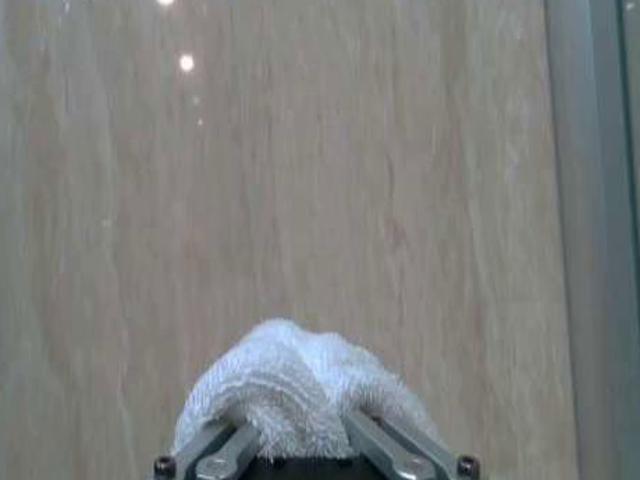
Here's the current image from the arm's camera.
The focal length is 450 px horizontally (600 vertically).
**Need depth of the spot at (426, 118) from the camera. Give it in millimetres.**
369 millimetres

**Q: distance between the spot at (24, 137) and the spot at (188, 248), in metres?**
0.133 metres

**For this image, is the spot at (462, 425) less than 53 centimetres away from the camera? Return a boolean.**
True

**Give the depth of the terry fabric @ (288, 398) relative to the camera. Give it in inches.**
6.1 inches

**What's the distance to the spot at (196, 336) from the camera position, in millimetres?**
332 millimetres

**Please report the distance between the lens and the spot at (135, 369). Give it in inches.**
12.7 inches

